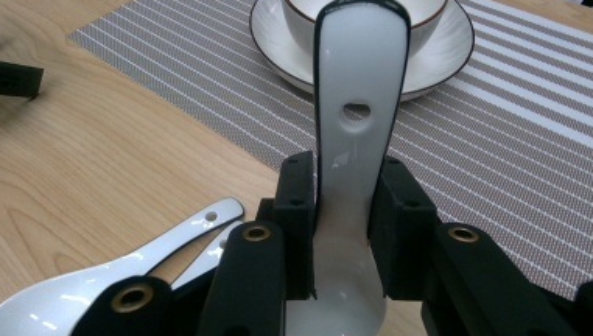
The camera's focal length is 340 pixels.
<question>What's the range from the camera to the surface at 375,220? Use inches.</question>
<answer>Its depth is about 3.5 in.</answer>
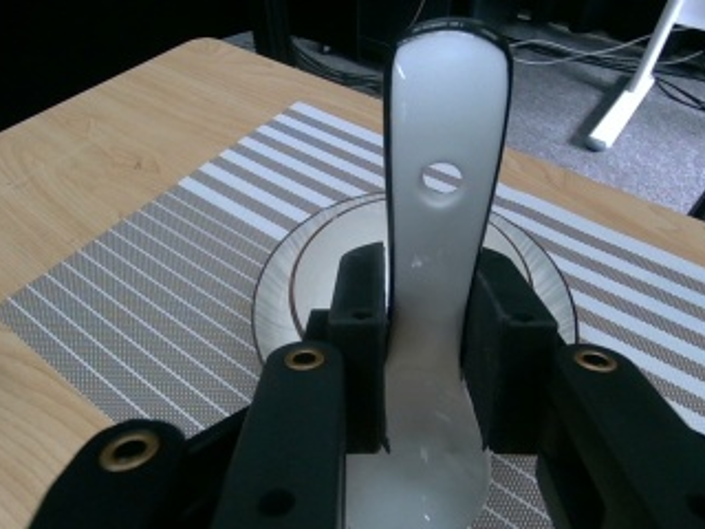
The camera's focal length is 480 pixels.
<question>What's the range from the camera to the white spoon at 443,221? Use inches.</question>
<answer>Its depth is about 3.3 in.</answer>
